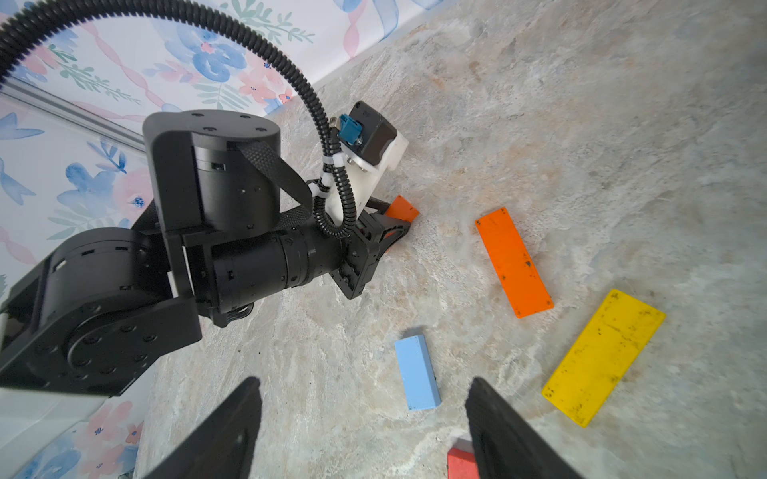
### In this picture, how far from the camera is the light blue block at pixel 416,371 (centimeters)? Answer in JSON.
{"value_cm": 26}

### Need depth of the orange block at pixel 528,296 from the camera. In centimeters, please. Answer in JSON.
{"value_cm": 23}

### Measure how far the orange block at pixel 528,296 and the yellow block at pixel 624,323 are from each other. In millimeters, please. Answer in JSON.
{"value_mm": 59}

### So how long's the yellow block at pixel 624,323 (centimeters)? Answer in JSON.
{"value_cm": 9}

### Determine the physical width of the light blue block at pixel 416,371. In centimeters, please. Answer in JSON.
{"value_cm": 3}

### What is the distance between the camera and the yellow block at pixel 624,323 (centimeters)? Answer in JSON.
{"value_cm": 19}

